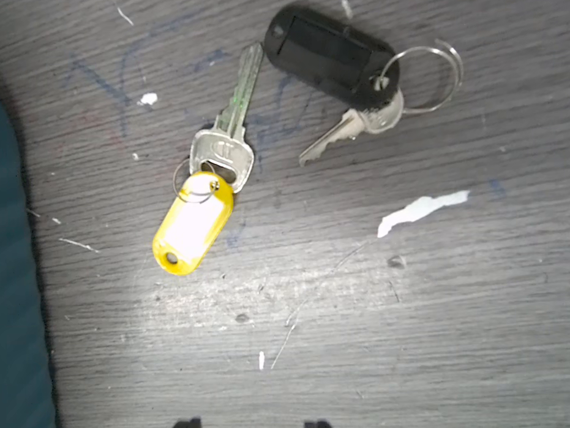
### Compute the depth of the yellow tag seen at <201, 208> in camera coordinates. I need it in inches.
About 6.6in from the camera.

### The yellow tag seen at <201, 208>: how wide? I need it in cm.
2.3cm or so.

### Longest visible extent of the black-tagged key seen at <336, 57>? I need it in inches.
I make the black-tagged key seen at <336, 57> about 1.9in.

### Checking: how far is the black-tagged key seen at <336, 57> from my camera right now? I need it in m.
About 0.140m from the camera.

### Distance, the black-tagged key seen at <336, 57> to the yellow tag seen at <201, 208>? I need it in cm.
7.4cm or so.

